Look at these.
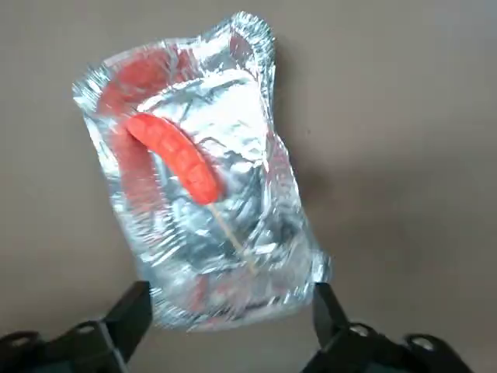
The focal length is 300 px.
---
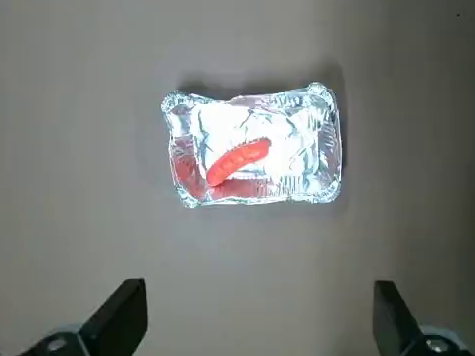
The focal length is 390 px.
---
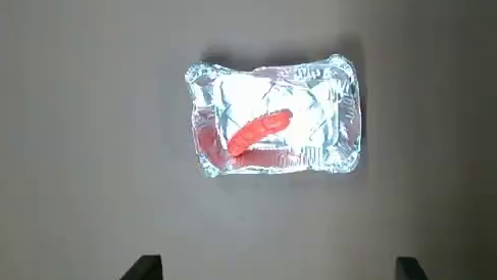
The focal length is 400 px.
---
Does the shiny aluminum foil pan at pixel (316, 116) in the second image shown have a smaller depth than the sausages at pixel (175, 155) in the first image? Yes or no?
no
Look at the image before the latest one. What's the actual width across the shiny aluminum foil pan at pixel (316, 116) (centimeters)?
14.6 centimetres
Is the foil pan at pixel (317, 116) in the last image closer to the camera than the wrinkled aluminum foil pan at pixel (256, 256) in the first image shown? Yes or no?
no
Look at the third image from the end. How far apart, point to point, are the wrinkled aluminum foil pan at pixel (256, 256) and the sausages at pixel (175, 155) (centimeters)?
11.5 centimetres
